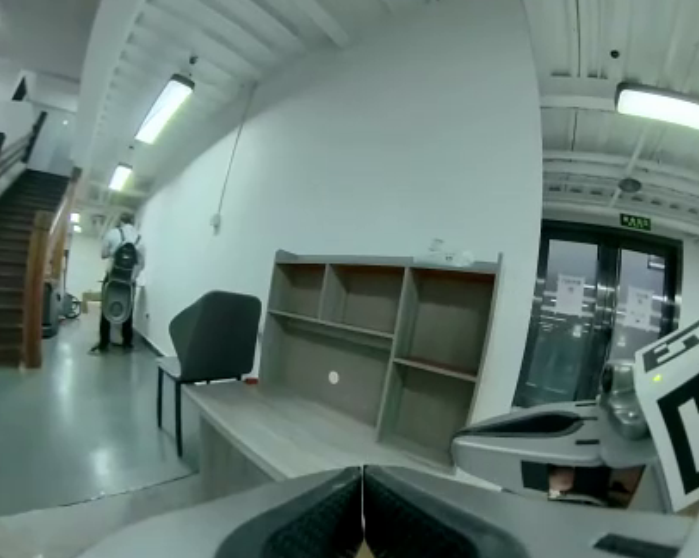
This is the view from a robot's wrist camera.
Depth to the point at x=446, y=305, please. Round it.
Roughly 78 centimetres from the viewpoint.

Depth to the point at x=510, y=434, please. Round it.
Roughly 13 centimetres from the viewpoint.

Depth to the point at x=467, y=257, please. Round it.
Roughly 69 centimetres from the viewpoint.

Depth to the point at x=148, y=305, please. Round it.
Roughly 268 centimetres from the viewpoint.

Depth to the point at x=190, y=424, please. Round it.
Roughly 123 centimetres from the viewpoint.

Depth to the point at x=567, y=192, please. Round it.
Roughly 243 centimetres from the viewpoint.

